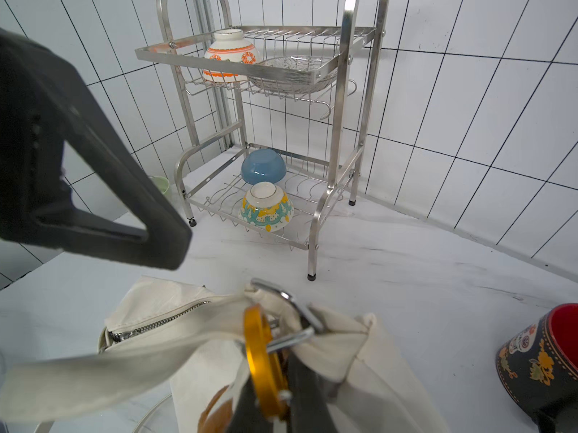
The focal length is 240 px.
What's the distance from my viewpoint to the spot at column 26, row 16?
41.1 centimeters

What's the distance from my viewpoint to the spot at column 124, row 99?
57.8 centimeters

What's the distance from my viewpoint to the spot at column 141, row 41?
56.4 centimeters

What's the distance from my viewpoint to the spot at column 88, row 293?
45.4 centimeters

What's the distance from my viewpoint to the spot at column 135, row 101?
60.0 centimeters

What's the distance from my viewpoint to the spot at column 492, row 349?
37.1 centimeters

